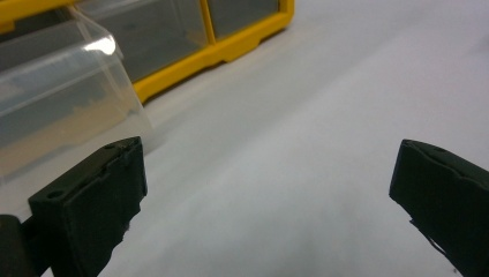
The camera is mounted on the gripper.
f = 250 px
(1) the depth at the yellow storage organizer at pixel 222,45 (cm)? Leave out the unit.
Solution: 29.7
